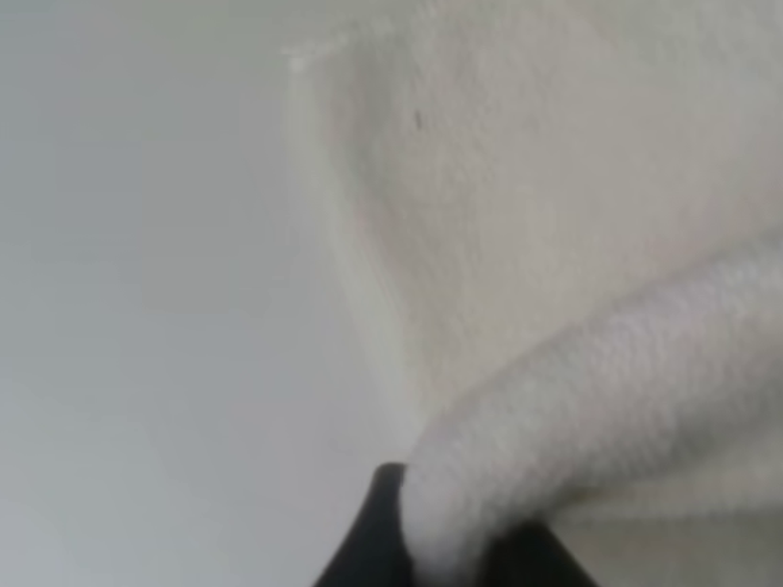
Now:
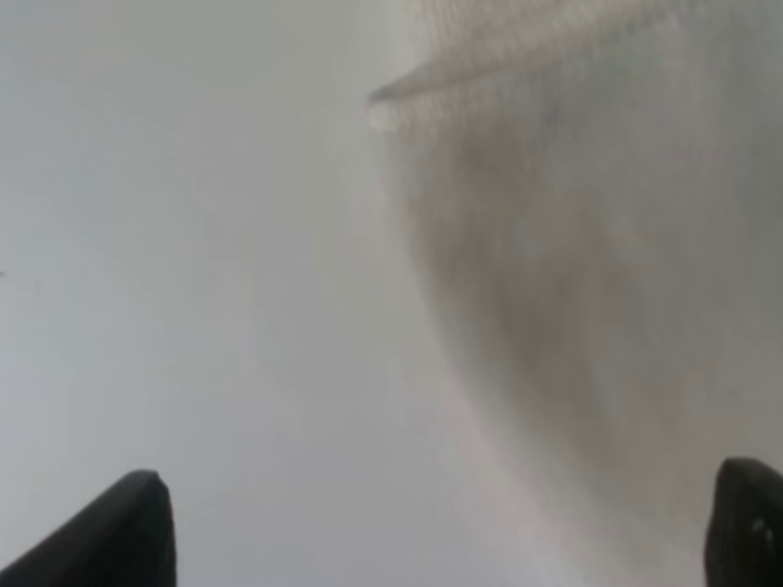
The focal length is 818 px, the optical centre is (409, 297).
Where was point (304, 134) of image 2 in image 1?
[228, 213]
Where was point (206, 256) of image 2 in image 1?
[151, 312]
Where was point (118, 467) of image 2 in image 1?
[67, 492]
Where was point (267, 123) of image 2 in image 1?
[201, 208]
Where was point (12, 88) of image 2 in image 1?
[24, 197]
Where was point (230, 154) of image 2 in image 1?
[174, 234]
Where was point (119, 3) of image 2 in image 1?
[103, 135]
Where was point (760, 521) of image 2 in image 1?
on the gripper
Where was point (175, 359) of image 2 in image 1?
[120, 395]
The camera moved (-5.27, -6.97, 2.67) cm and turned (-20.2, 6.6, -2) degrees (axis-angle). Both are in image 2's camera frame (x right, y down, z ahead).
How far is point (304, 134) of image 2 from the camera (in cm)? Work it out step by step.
Match in image 1: (228, 213)
Lens distortion: small
With the camera's turn undone = (228, 213) rotated by (20.2, -6.6, 2) degrees = (108, -122)
Shift in y = -122 - 134 = -256 px
Pixels from centre = -122 - 297 = -419 px
Depth = (focal length * move down - pixels from centre * move ahead) / shift = (818 * (-6.97) - (-419) * 2.67) / (-256) = (-5701.46 - (-1118.73)) / (-256) = -4582.73 / (-256) = 17.9 cm
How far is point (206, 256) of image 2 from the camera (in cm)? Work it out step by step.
Match in image 1: (151, 312)
Lens distortion: small
With the camera's turn undone = (151, 312) rotated by (20.2, -6.6, 2) degrees = (27, -6)
Shift in y = -6 - 256 = -262 px
Pixels from centre = -6 - 297 = -303 px
Depth = (focal length * move down - pixels from centre * move ahead) / shift = (818 * (-6.97) - (-303) * 2.67) / (-262) = (-5701.46 - (-809.01)) / (-262) = -4892.45 / (-262) = 18.7 cm
